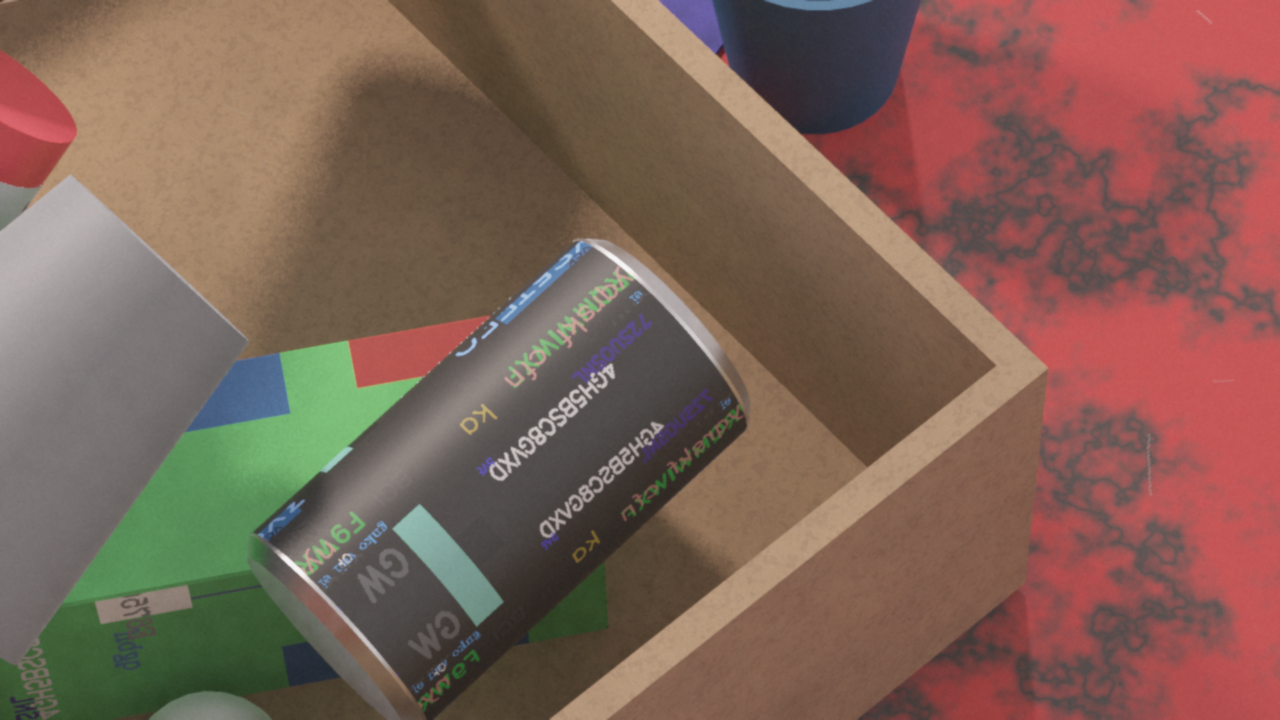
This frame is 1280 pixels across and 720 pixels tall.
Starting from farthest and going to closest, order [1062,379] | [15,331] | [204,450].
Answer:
[1062,379] → [204,450] → [15,331]

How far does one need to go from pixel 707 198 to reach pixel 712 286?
0.149 ft

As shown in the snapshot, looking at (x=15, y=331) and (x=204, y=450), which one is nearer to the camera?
(x=15, y=331)

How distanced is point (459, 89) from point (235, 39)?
0.07m

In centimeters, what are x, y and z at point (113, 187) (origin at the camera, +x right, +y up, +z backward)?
(-15.3, 5.0, -139.3)

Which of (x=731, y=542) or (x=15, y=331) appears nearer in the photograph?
(x=15, y=331)

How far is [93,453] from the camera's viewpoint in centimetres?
118.3

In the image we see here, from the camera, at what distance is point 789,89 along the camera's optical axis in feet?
4.52

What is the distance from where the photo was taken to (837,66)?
1.36m

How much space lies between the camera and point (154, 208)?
138.9cm

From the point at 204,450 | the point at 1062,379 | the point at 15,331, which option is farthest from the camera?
the point at 1062,379

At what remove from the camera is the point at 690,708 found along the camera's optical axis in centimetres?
121.2

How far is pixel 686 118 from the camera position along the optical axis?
1290 millimetres

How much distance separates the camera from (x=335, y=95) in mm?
1407

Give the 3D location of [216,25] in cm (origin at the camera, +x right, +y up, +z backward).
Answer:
(-12.5, 9.9, -142.1)

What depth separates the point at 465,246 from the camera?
1.38 m

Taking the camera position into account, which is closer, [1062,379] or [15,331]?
[15,331]

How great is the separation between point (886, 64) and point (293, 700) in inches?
9.90

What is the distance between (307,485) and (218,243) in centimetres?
18.3

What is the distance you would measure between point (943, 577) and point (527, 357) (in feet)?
0.47

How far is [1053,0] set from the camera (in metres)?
1.43

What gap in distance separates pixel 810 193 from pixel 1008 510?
10.2cm

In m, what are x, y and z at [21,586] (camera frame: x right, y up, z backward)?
(-0.152, -0.056, -1.184)
